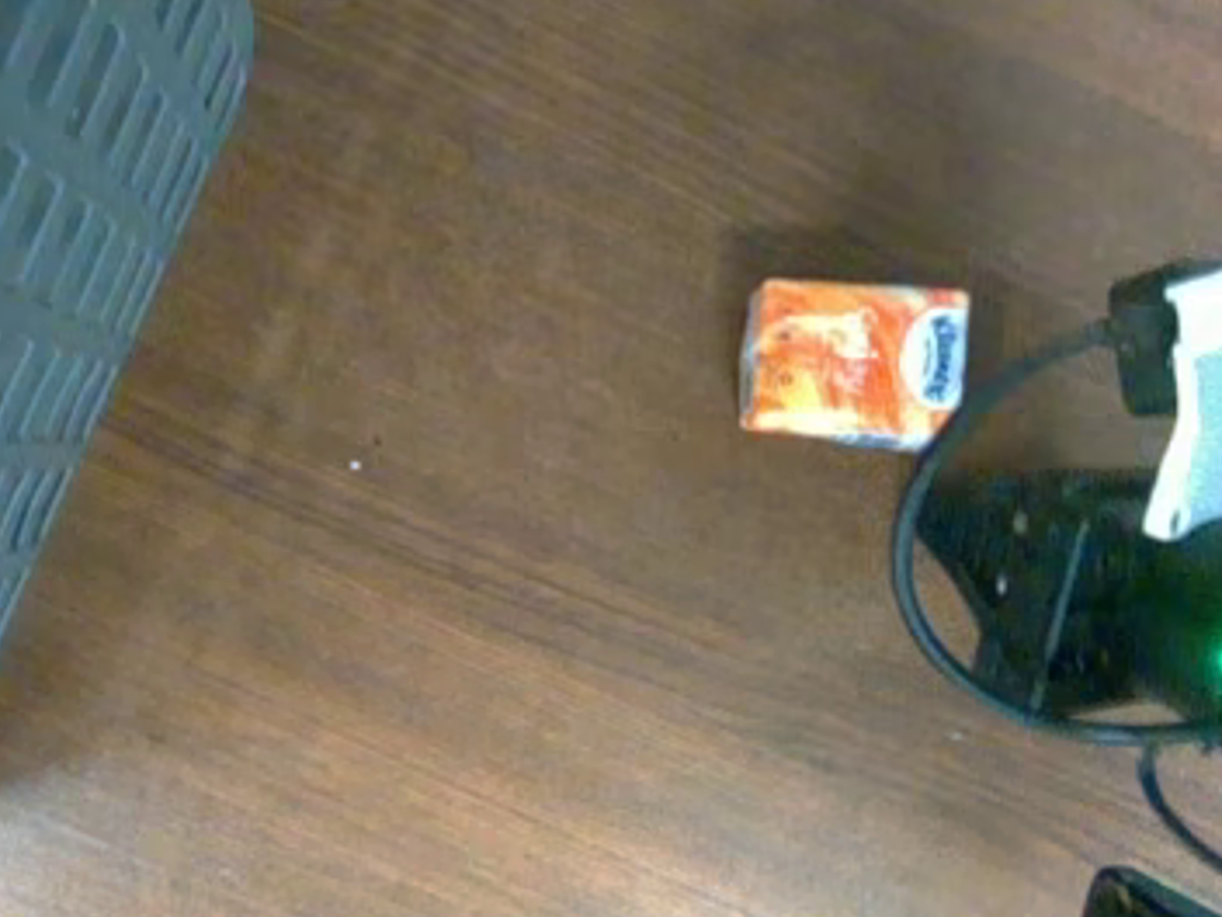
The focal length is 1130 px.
If you covered the half of the photo that doesn't show the orange pack, which half would stay visible, right or left? Answer: right
If this photo were rotated 90 degrees clockwise, would the orange pack end up nearer the bottom or top? Answer: bottom
